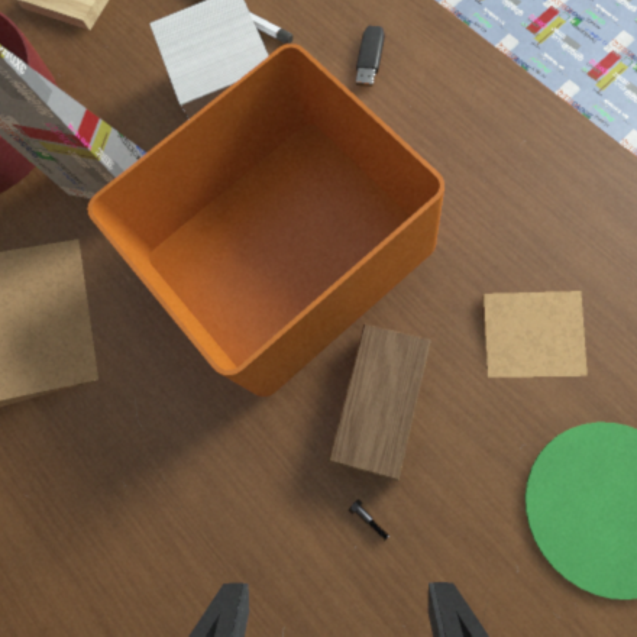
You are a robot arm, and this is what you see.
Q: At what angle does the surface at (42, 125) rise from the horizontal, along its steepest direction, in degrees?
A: 90 deg.
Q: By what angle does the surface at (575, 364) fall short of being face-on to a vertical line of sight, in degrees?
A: 9 deg.
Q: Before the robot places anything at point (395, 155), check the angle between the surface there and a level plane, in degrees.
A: 90 deg.
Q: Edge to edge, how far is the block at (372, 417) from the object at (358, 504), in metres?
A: 0.016 m.
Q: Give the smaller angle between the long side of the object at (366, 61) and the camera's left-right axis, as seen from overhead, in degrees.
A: 79 deg.
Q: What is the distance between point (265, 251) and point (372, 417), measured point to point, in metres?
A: 0.135 m.
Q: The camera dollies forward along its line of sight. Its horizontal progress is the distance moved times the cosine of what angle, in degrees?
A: 74 deg.
